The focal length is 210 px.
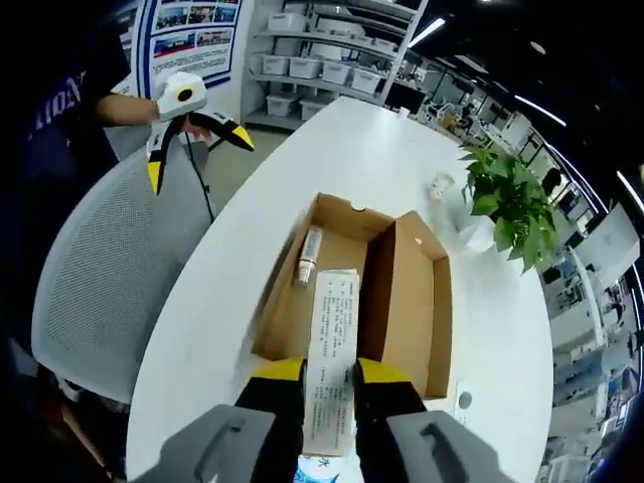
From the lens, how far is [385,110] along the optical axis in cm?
120.3

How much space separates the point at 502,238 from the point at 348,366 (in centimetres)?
51.3

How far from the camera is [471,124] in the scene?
386.1 centimetres

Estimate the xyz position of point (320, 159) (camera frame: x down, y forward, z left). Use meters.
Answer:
(-0.307, 0.595, 0.033)

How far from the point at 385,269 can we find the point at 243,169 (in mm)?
1782

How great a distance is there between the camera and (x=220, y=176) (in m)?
1.555

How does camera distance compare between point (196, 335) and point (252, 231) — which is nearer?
point (196, 335)

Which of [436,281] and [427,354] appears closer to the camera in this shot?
[427,354]

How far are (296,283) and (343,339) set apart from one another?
0.259m

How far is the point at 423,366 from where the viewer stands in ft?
1.000

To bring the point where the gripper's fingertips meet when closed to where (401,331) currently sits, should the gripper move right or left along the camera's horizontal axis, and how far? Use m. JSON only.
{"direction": "right", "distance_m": 0.091}

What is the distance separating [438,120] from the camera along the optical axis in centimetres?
388.7

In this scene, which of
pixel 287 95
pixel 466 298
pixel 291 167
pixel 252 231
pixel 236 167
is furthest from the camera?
pixel 287 95

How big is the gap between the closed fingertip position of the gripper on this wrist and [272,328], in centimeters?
21.8

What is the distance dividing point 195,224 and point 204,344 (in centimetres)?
23.6

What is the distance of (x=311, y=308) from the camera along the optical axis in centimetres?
34.5

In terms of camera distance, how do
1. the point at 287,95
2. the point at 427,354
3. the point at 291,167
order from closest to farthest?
the point at 427,354
the point at 291,167
the point at 287,95

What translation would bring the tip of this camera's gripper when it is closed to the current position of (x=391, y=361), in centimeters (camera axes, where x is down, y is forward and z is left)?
(7.8, 12.1, -6.8)

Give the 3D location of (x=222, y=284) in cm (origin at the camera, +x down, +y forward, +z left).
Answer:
(4.1, 32.9, 18.6)

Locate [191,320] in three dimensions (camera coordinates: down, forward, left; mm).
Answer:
(98, 282, 227)

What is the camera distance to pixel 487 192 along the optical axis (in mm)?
413

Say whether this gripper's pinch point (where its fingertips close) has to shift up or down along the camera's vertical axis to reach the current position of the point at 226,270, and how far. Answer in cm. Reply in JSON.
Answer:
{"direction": "up", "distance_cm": 3.8}

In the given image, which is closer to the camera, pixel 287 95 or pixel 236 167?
pixel 236 167

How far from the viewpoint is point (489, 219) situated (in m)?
0.440

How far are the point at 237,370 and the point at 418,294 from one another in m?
0.325

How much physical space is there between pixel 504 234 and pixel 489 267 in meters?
0.187

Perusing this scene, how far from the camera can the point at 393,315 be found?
0.279 meters
